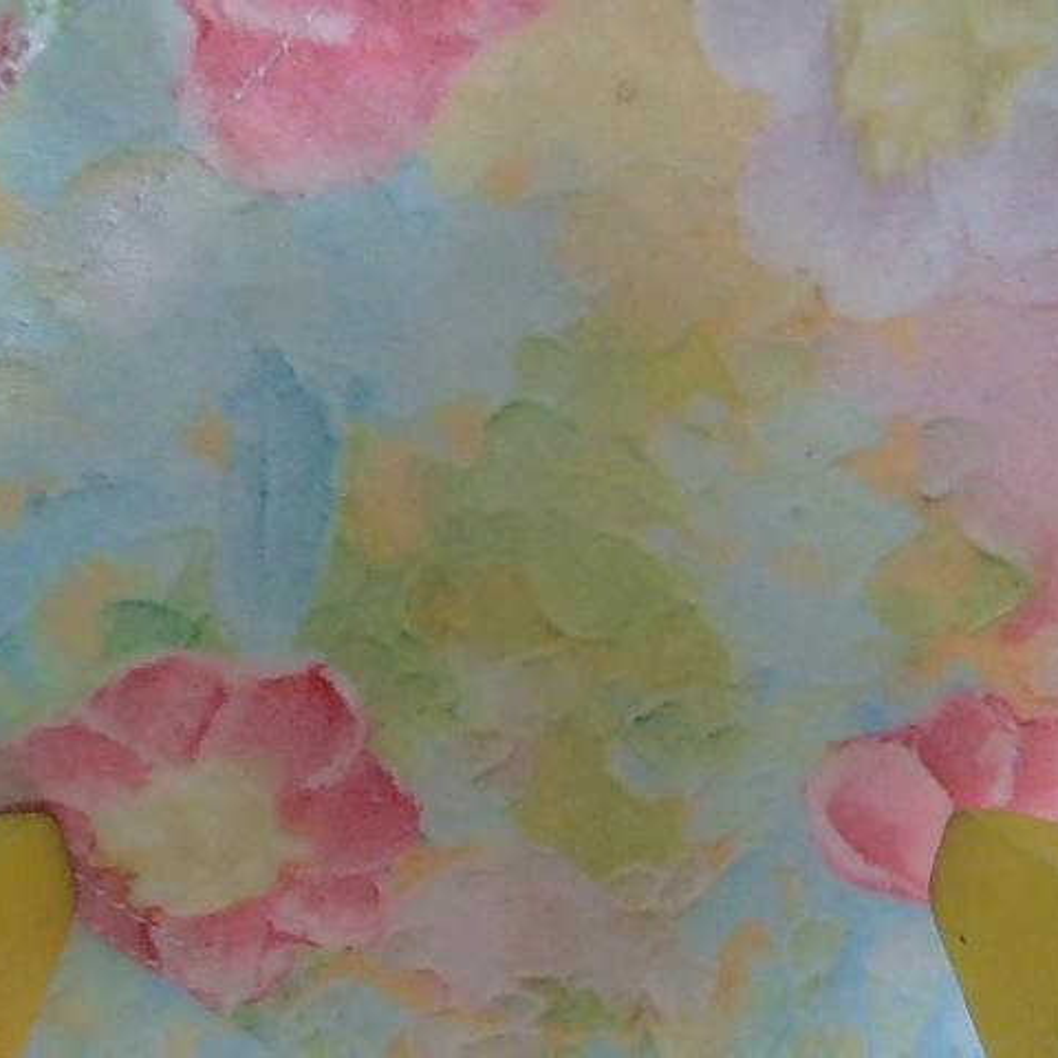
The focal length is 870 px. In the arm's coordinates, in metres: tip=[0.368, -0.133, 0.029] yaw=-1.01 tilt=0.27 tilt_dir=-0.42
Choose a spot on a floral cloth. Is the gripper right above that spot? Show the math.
Floral cloth: at (501, 483)
Where the gripper would land: (478, 801)
Offset right in the picture ≈ 0.003 m
Offset up in the picture ≈ 0.039 m
Picture right, in the arm's axes = (cos(yaw), sin(yaw)) = (cos(-1.01), sin(-1.01)) = (0.532, -0.847)
Picture up, in the arm's axes = (-sin(yaw), cos(yaw)) = (0.847, 0.532)
Move = offset right × picture right + offset up × picture up = 0.003 × (0.532, -0.847) + 0.039 × (0.847, 0.532) = (0.035, 0.018) m
New position = tip + move = (0.368, -0.133) + (0.035, 0.018) = (0.403, -0.115) m
Length of the move = √(0.035² + 0.018²) = 0.039 m
Lined up (within 0.02 m)? 0.039 ≥ 0.02, so no
